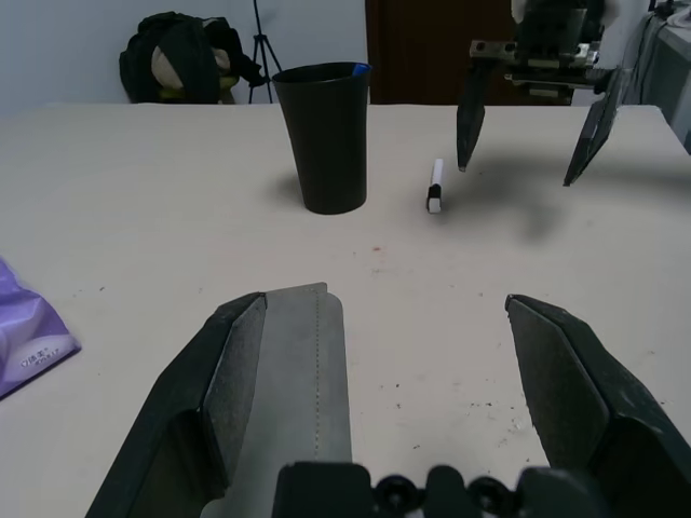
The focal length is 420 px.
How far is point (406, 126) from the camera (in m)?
0.566
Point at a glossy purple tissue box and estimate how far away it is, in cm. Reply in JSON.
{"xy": [37, 340], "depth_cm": 23.6}
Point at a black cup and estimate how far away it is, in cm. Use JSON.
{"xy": [322, 97], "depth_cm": 31.2}
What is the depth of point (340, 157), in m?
0.347
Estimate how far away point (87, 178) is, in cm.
51.9
